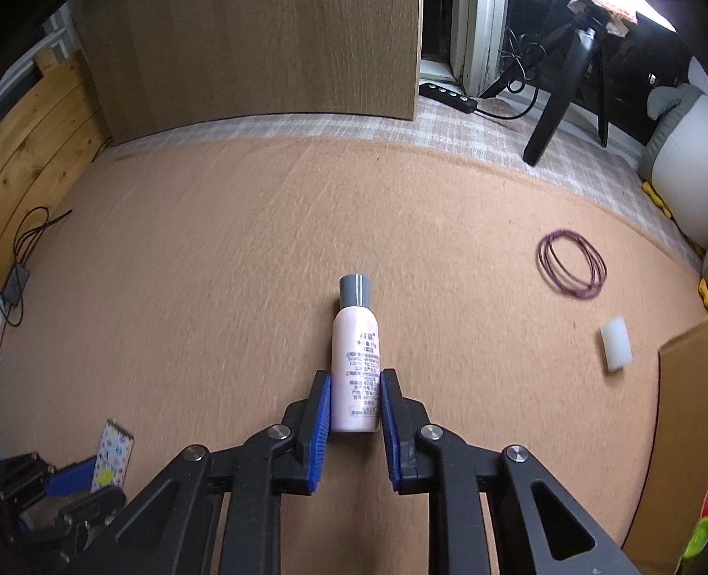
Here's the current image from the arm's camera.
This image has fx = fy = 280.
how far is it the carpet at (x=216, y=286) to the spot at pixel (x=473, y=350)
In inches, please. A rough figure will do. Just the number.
6

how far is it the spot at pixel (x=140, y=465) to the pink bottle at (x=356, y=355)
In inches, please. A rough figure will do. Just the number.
6

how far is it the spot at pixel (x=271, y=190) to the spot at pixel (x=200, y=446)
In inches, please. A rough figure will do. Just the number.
7

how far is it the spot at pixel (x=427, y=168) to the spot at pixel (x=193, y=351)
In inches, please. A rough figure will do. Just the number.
8

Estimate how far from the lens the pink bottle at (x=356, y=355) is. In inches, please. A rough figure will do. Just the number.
4

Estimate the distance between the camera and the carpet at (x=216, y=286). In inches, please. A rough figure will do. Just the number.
6

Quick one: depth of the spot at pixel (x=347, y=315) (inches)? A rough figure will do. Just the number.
5

